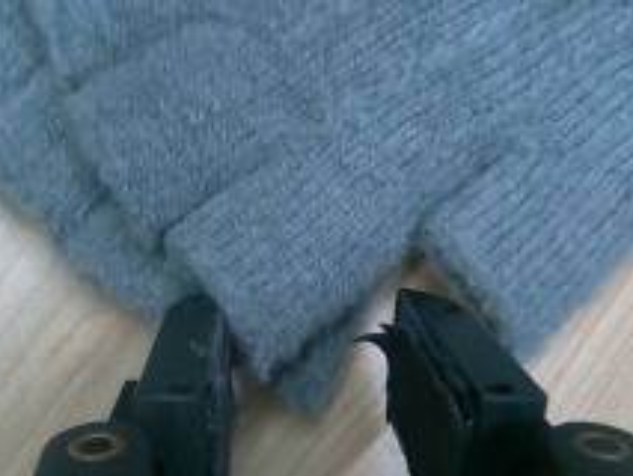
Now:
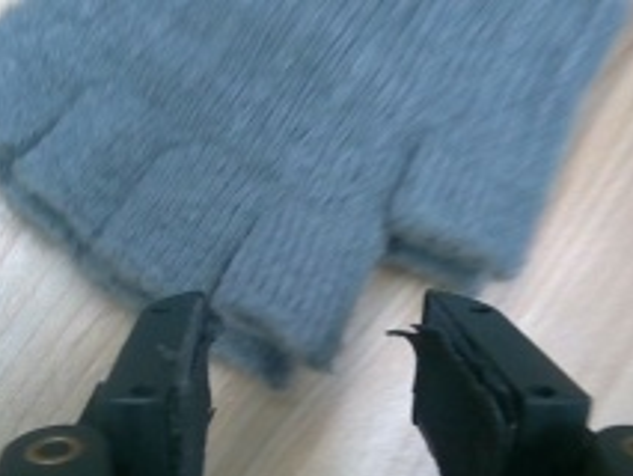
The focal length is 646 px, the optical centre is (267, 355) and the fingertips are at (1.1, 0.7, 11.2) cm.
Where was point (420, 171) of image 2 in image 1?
[482, 191]
